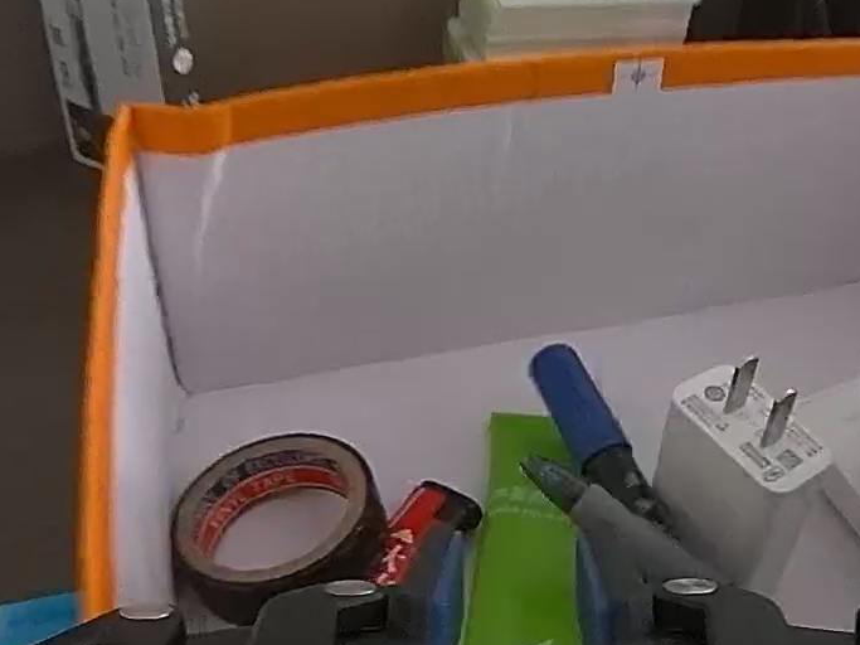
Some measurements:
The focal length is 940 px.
1. If some code reports x(the tape roll) > x(the white plug adapter) for this photo, which way across the image, left or right, does its x-axis run?
left
2. Putting the tape roll and the white plug adapter in a lunchbox without changing their sideways order in the image, on which side does the white plug adapter end up: right or left?
right
